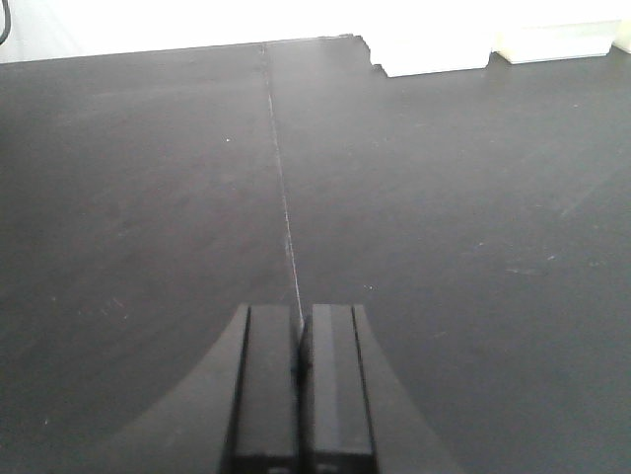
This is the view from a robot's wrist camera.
The z-distance from the camera to the point at (54, 53) is 729 millimeters.
Seen from the camera, the bare bench at (444, 197) lies at a depth of 392 millimeters.
The range from the camera to the point at (73, 251) is 360 millimeters.
Relative to the camera, the point at (373, 293) sits at a depth of 309 millimeters.
